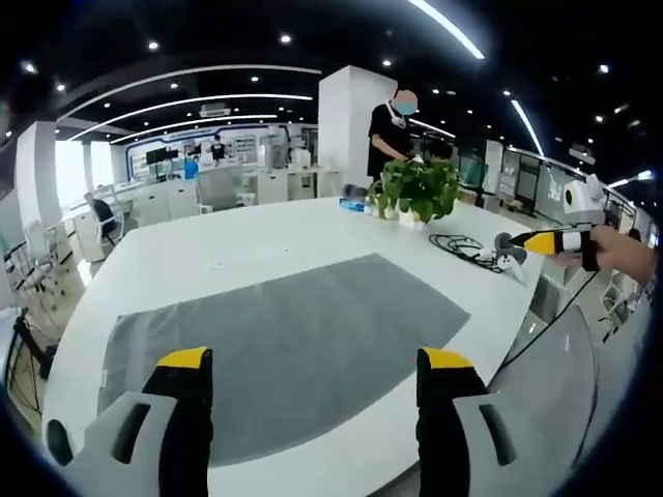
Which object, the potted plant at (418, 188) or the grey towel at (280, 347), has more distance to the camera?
the potted plant
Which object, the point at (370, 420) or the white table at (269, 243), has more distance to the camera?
the white table at (269, 243)
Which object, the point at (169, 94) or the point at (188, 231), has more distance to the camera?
the point at (169, 94)
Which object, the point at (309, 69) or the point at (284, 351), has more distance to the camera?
the point at (309, 69)
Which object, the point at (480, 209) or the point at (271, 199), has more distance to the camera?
the point at (271, 199)
